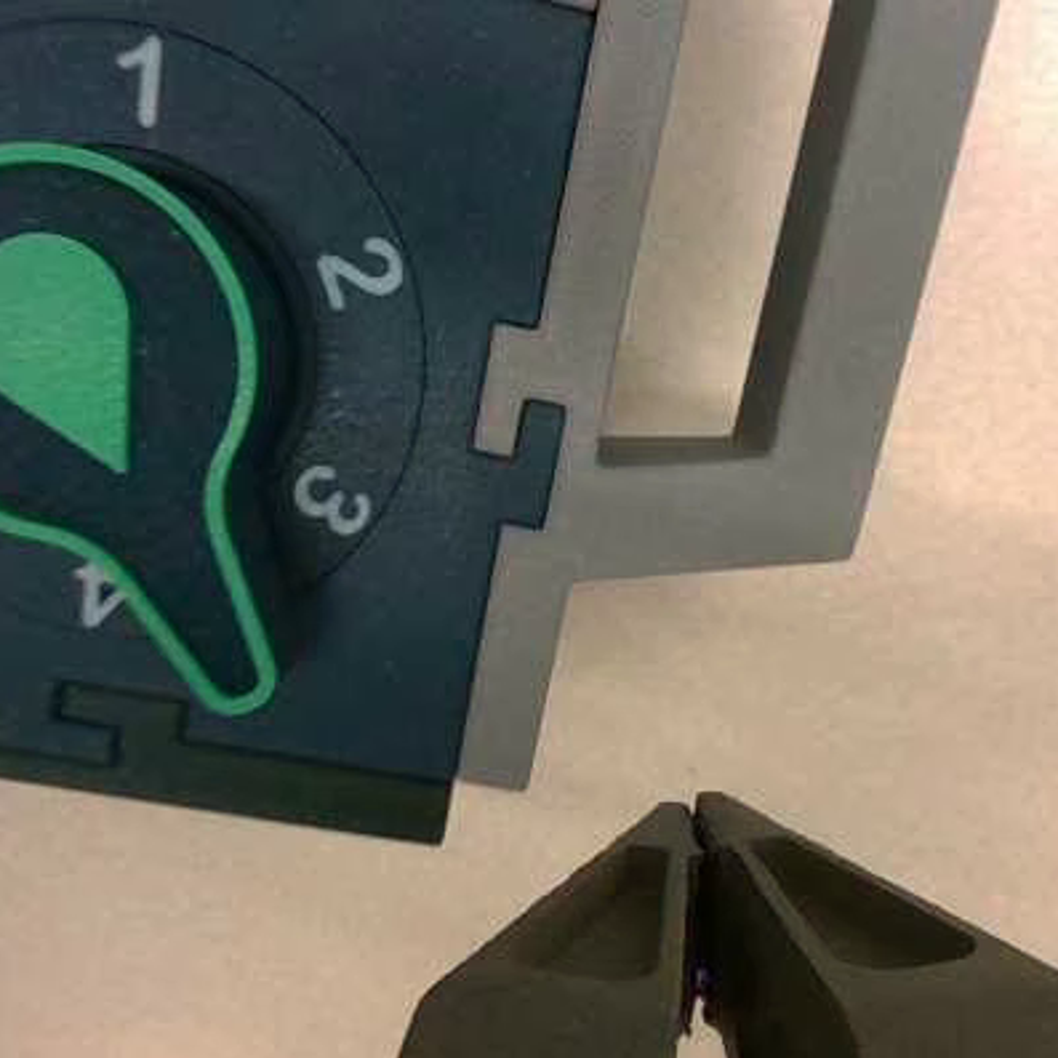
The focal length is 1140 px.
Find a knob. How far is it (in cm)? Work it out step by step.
Location: (78, 401)
Opposite edges: (14, 533), (244, 240)
Apparent span = √((244 − 14)² + (533 − 240)²) = 372 px
True span ≈ 4.4 cm
Depth = focal length × true span ÷ apparent span = 1140 × 4.4 ÷ 372 = 13.5 cm
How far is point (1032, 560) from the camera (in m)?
0.240
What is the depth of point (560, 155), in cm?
13.0
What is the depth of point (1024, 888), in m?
0.262
